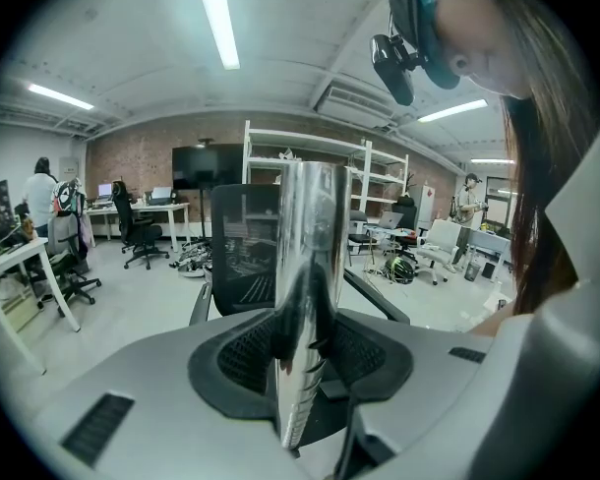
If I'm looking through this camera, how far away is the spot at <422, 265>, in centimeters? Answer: 223.7cm
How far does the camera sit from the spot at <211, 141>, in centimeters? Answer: 205.2cm
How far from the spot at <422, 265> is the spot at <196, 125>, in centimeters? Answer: 504.1cm
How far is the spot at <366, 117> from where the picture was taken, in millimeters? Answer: 2345mm
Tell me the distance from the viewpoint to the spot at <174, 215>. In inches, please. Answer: 98.1in
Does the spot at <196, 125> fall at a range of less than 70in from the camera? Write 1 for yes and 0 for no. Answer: 0
